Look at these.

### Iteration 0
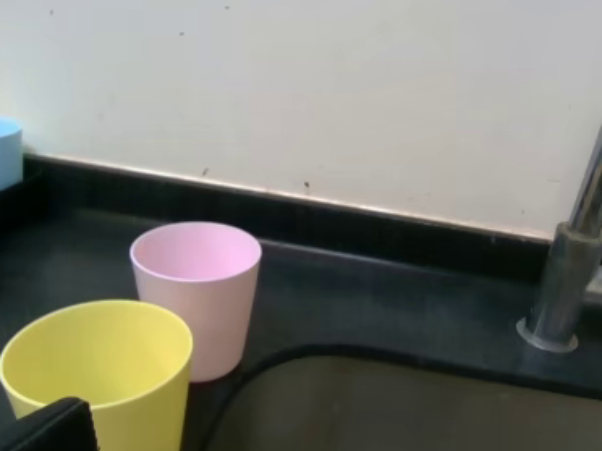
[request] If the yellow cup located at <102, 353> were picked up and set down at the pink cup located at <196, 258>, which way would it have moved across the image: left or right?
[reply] right

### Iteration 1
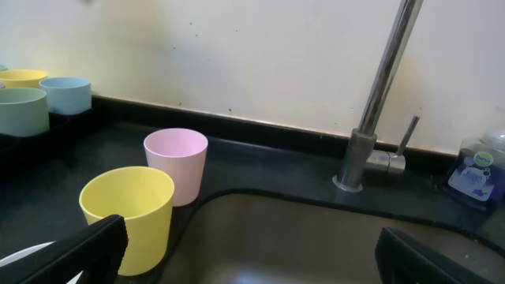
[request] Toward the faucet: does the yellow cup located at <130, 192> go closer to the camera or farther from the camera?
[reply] farther
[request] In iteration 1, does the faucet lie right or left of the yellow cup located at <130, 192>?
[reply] right
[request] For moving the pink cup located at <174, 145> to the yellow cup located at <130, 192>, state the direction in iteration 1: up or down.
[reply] down
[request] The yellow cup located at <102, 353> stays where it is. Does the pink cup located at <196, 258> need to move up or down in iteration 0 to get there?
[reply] down
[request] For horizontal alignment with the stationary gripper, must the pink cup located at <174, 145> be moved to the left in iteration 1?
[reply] No
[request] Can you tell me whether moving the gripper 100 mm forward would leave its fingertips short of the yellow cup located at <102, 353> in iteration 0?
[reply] Yes
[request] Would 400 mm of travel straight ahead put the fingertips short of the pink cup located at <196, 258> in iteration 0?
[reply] No
